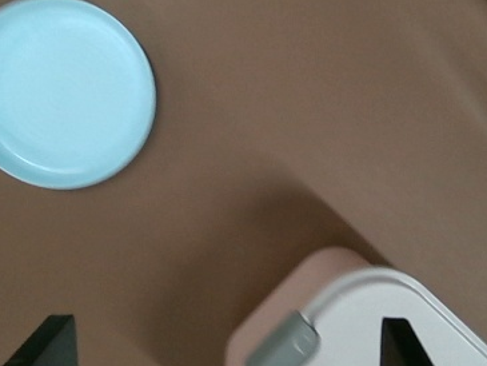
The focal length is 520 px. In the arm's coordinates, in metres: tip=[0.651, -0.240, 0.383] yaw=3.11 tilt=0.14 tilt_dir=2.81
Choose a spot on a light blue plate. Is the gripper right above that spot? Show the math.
Light blue plate: pixel (56, 84)
Spot straight below the gripper: (203, 163)
Offset right in the image ~ -0.142 m
Offset up in the image ~ 0.085 m
Image right, in the arm's axes = (cos(yaw), sin(yaw)) = (cos(3.11), sin(3.11)) = (-1.000, 0.032)
Image up, in the arm's axes = (-sin(yaw), cos(yaw)) = (-0.032, -1.000)
Move = offset right * image right + offset up * image up = -0.142 * (-1.000, 0.032) + 0.085 * (-0.032, -1.000) = (0.139, -0.090) m
Goal = tip + move = (0.651, -0.240) + (0.139, -0.090) = (0.790, -0.330) m
Distance to move = sqrt(0.139**2 + (-0.090)**2) = 0.166 m
Lined up (within 0.02 m)? 0.166 >= 0.02, so no
